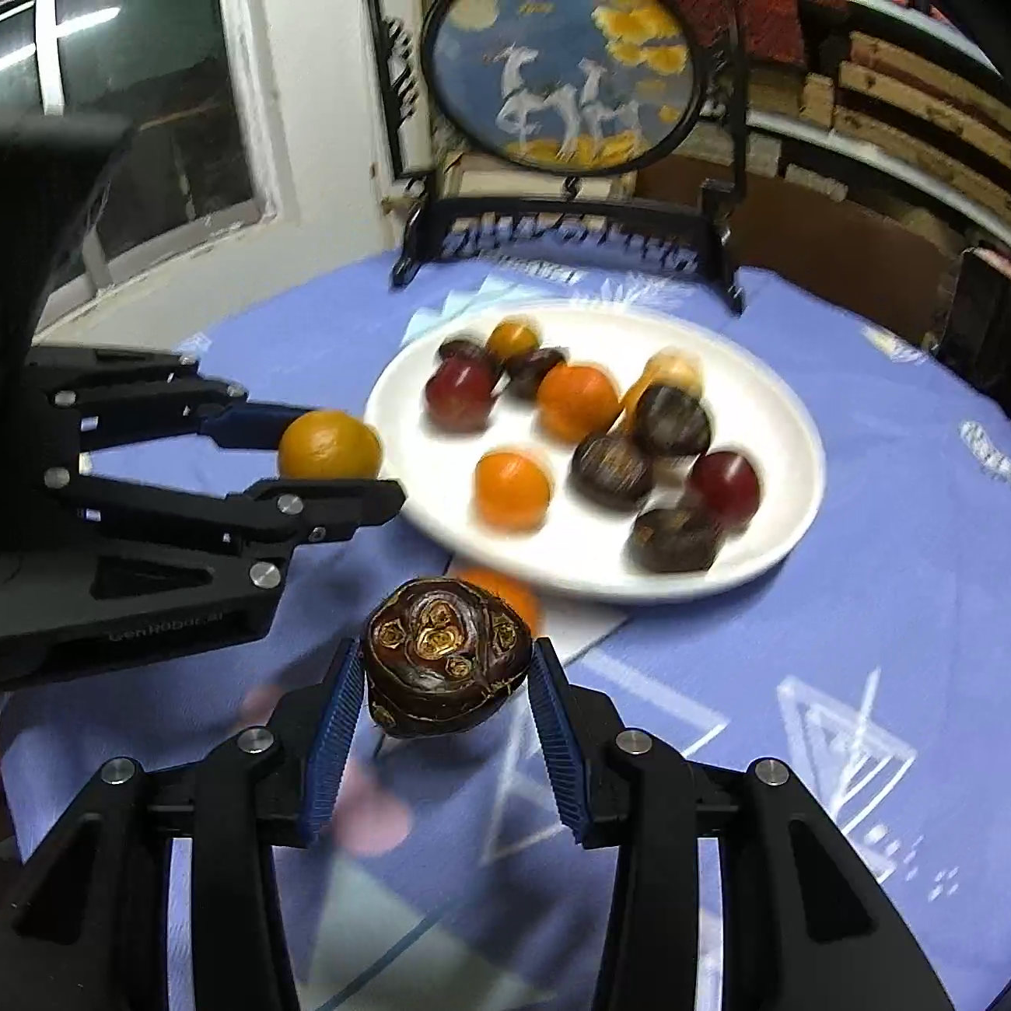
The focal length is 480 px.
Q: Panning which way, right or left, would bring the red cherry tomato near (722, 479) through the centre of the view before it exits?
A: right
Q: Would pushing the tangerine near (511, 482) toward the red cherry tomato near (722, 479) send it rightward in this image?
A: yes
